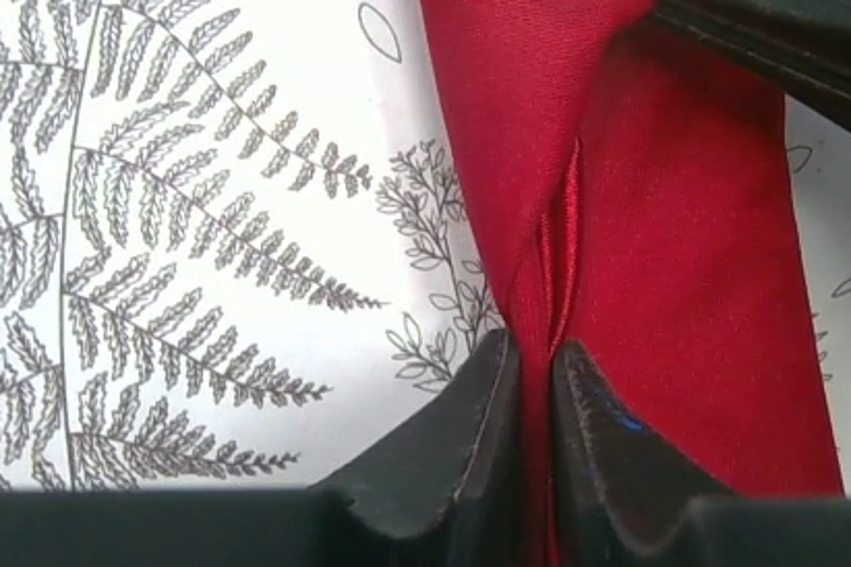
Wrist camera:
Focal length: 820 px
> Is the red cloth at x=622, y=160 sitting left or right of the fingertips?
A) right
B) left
A) right
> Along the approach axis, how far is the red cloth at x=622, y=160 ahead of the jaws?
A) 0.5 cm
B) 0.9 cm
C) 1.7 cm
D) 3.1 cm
D) 3.1 cm
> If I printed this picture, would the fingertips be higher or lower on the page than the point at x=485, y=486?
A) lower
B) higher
B) higher
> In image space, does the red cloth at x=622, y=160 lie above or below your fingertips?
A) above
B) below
A) above
